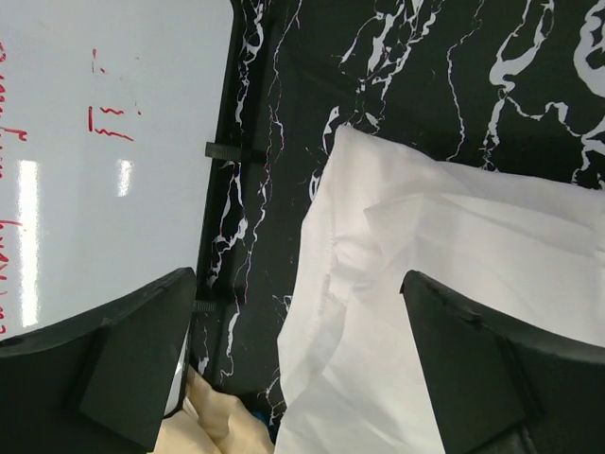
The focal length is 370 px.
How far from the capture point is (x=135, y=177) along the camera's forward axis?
0.32 m

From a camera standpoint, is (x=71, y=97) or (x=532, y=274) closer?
(x=532, y=274)

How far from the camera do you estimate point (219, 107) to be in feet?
1.08

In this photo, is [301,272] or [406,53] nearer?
[406,53]

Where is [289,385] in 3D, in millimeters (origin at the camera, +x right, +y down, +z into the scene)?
(-12, 132, 314)

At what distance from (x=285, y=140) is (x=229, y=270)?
0.14 metres

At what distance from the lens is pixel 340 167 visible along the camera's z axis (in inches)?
9.70

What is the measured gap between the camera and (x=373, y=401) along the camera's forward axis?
0.27 m

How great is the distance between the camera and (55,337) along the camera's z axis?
7.8 cm

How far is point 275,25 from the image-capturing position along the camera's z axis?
314mm

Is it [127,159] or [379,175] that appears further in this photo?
[127,159]

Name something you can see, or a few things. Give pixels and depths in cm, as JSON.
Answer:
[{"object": "cloth", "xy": [455, 255], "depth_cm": 21.4}]

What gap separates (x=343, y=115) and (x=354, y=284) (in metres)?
0.12

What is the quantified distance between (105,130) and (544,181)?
31.5 centimetres

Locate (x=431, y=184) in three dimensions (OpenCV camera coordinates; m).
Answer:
(0.075, -0.027, 0.217)

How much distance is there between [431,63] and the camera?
236 mm

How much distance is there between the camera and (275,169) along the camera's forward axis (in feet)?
1.05

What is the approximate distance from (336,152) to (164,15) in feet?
0.61
